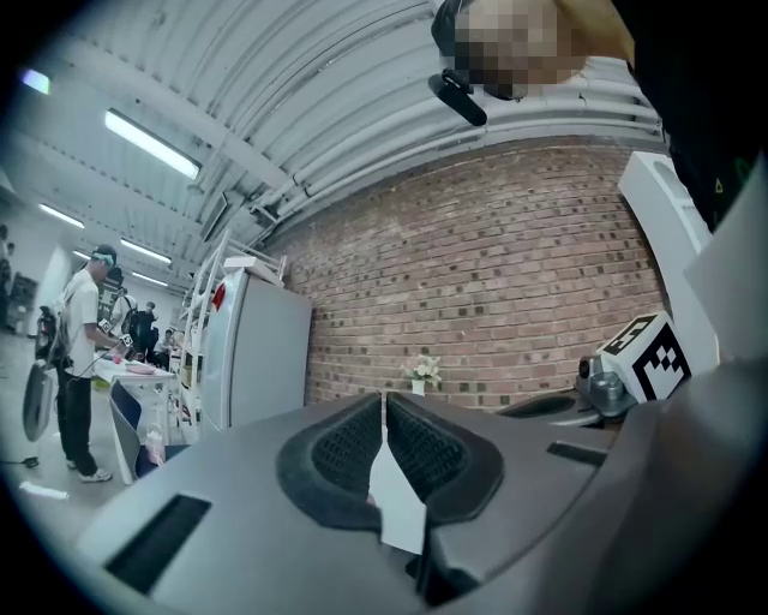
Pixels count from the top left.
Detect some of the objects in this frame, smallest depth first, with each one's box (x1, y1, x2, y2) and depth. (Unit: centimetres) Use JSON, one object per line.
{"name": "white flower vase", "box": [412, 380, 426, 396], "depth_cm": 77.1}
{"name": "white refrigerator", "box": [200, 269, 312, 438], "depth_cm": 87.7}

